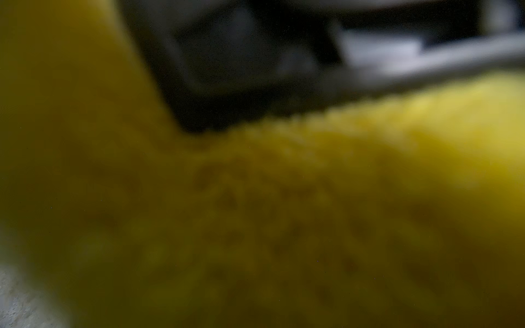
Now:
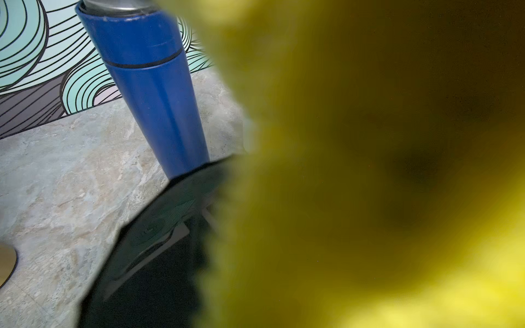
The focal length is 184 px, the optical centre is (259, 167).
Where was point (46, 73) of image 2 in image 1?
out of view
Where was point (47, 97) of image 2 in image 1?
out of view
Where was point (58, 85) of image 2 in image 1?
out of view
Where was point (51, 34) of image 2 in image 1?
out of view
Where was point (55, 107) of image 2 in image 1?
out of view
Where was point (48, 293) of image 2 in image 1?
out of view
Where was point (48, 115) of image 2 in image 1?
out of view
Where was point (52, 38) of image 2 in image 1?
out of view
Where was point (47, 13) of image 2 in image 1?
out of view
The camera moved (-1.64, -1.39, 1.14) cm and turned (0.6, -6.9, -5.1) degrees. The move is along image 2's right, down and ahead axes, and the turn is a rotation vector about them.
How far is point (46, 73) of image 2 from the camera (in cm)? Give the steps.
In image 1: out of view, so can't triangulate
Depth by eye: about 36.1 cm
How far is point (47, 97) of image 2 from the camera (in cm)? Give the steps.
In image 1: out of view, so can't triangulate
Depth by eye: about 37.9 cm
